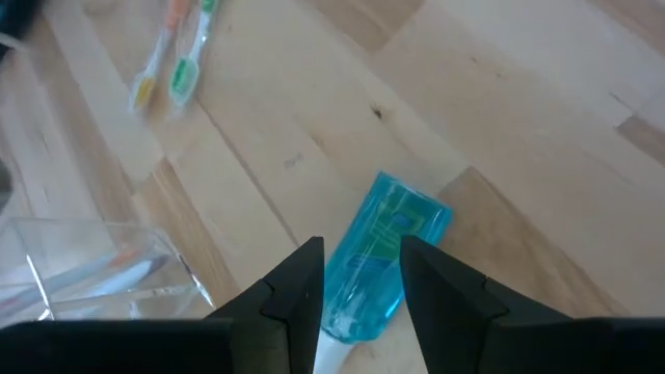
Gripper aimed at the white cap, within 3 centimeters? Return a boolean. false
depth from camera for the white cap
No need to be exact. 14 centimeters
